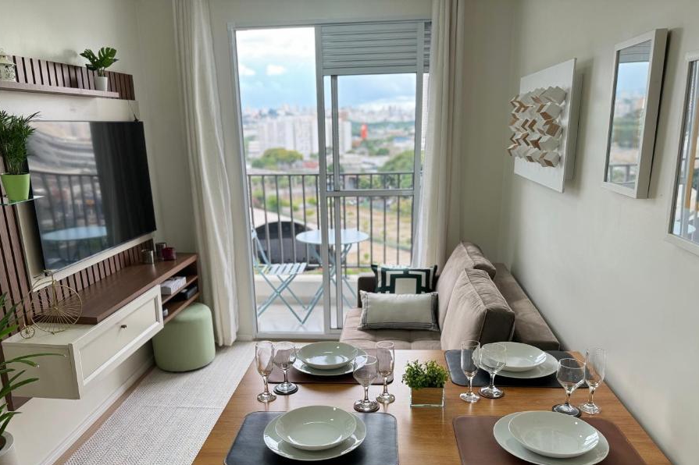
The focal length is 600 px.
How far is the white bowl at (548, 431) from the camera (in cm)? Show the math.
Opposite edges: (509, 424), (597, 444)
Physical size ≈ 27.3 cm
Size in the image = √((597 − 509)² + (444 − 424)²) = 90 px
Distance from the camera = focal length × physical size ÷ size in the image = 600 × 27.3 ÷ 90 = 182.0 cm
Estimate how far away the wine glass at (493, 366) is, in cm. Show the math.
Opposite edges: (492, 343), (492, 399)
Physical size ≈ 19.8 cm
Size in the image = 399 − 343 = 56 px
Distance from the camera = focal length × physical size ÷ size in the image = 600 × 19.8 ÷ 56 = 212.1 cm
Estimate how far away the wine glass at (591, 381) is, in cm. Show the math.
Opposite edges: (596, 347), (590, 415)
Physical size ≈ 22.4 cm
Size in the image = √((596 − 590)² + (415 − 347)²) = 68 px
Distance from the camera = focal length × physical size ÷ size in the image = 600 × 22.4 ÷ 68 = 197.6 cm
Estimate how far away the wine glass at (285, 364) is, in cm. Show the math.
Opposite edges: (286, 342), (285, 395)
Physical size ≈ 19.6 cm
Size in the image = √((286 − 285)² + (395 − 342)²) = 53 px
Distance from the camera = focal length × physical size ÷ size in the image = 600 × 19.6 ÷ 53 = 221.9 cm
